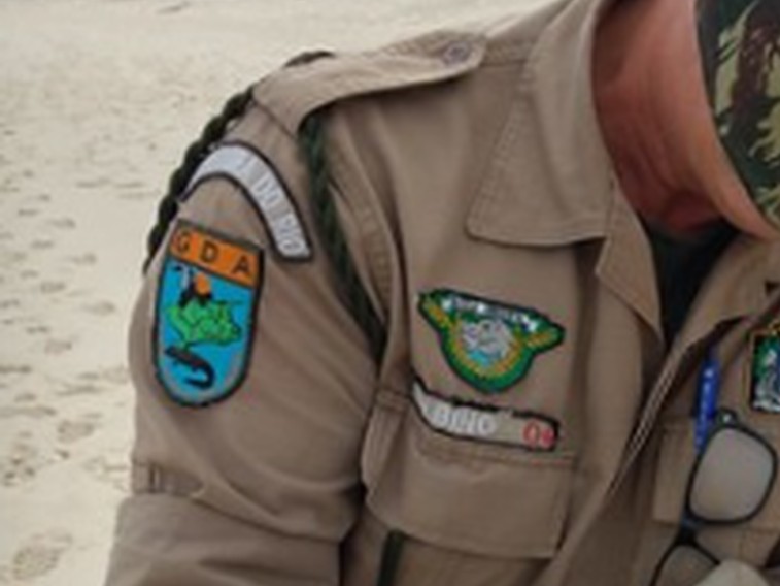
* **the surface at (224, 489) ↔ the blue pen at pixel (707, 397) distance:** 0.30 metres
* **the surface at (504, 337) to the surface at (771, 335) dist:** 0.17 metres
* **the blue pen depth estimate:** 1.39 metres
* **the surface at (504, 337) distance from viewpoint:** 1.34 metres
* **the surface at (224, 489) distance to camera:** 1.27 metres
